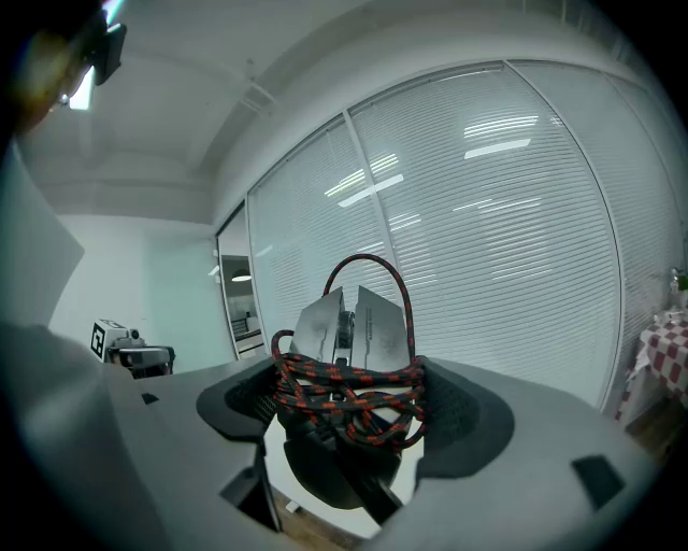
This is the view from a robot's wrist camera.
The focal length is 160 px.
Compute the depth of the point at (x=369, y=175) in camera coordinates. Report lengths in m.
Depth: 0.807 m.
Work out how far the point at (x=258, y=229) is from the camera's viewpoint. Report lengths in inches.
Roughly 51.8 in.
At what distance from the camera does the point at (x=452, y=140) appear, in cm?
It's roughly 58.3 cm from the lens.
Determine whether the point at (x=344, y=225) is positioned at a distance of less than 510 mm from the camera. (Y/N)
N
